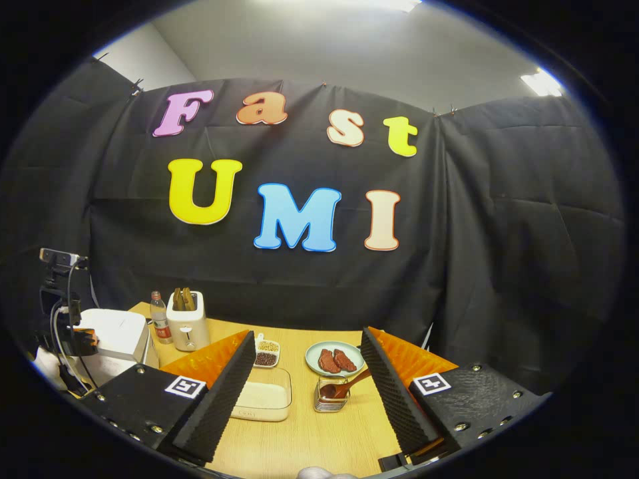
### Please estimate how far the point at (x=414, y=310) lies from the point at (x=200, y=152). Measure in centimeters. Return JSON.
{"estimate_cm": 127.9}

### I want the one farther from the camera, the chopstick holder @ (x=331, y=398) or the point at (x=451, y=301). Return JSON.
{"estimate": "point at (x=451, y=301)"}

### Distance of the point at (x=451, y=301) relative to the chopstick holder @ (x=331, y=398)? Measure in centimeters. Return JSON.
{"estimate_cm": 74.7}

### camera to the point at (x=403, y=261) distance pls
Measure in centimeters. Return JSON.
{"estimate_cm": 94.2}

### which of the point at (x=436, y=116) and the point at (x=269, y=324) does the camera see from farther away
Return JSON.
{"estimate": "point at (x=436, y=116)"}

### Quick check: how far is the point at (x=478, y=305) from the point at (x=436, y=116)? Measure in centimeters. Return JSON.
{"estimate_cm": 123.0}

